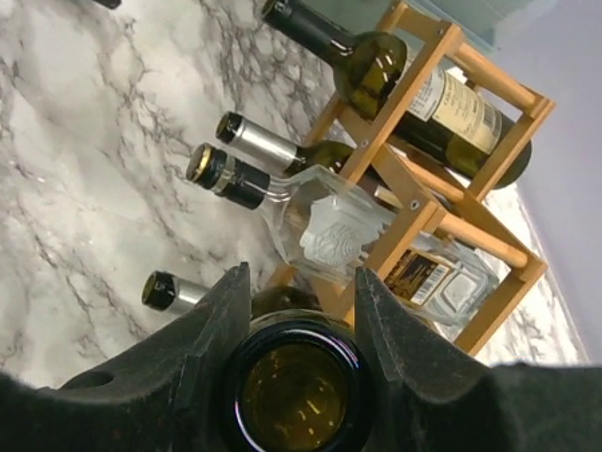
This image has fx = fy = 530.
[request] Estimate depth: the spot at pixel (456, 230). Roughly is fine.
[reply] 35 centimetres
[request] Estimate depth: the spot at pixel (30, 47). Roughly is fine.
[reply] 46 centimetres
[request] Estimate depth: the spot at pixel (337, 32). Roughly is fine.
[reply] 43 centimetres
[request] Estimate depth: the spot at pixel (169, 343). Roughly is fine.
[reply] 9 centimetres
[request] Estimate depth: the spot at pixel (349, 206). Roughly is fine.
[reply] 39 centimetres
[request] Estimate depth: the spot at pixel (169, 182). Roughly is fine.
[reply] 50 centimetres
